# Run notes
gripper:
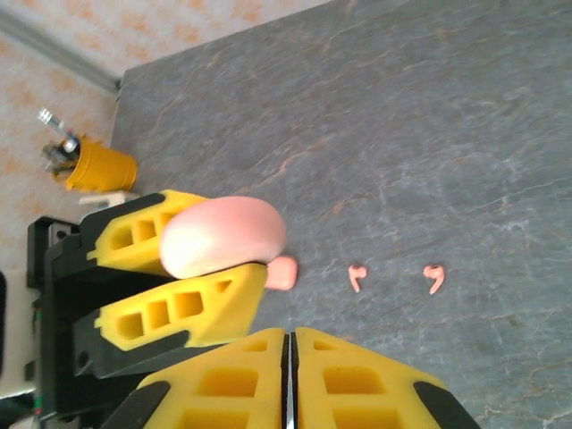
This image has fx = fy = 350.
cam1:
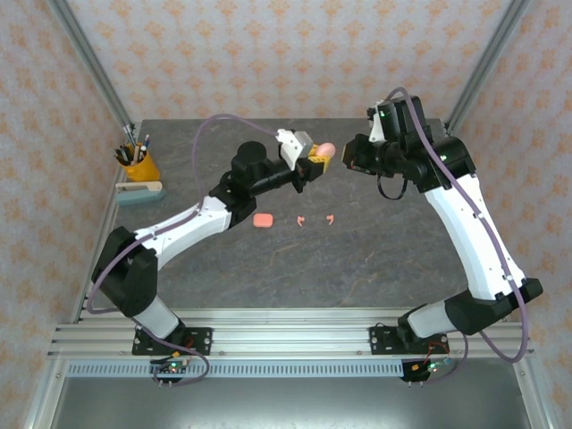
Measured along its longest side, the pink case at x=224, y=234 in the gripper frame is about 1.9 inches.
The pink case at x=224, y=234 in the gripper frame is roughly 1.1 inches across.
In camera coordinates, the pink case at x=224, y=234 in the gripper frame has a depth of 4.9 inches.
